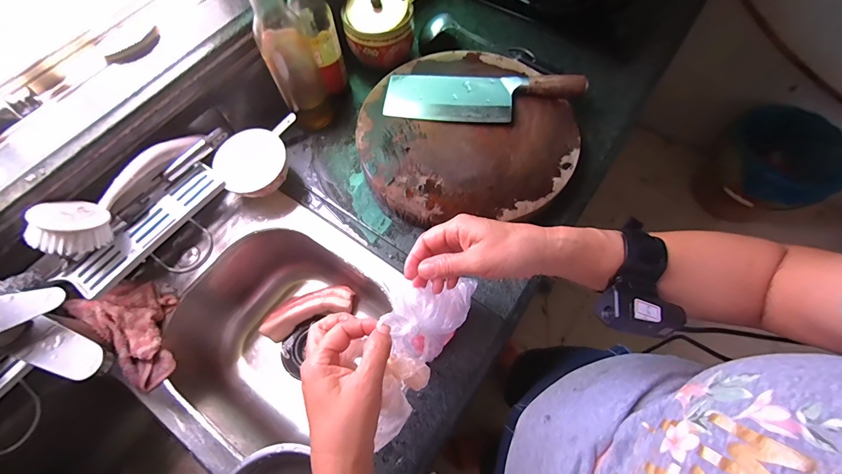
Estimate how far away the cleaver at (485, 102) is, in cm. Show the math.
Edges: (385, 91), (585, 91)
True span across the view ≈ 32.2 cm
Span in the image = 585 - 385 = 200 px
Focal length ≈ 350 px
Depth = focal length * true span / span in the image = 350 * 32.2 / 200 = 56.4 cm
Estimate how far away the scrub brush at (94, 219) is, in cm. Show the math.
Edges: (24, 228), (201, 139)
True span across the view ≈ 25.2 cm
Span in the image = sqrt((201 - 24)^2 + (228 - 139)^2) = 198 px
Depth = focal length * true span / span in the image = 350 * 25.2 / 198 = 44.5 cm
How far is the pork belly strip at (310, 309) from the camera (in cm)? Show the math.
Edges: (258, 331), (354, 292)
True span across the view ≈ 18.2 cm
Span in the image = sqrt((354 - 258)^2 + (331 - 292)^2) = 104 px
Depth = focal length * true span / span in the image = 350 * 18.2 / 104 = 61.2 cm
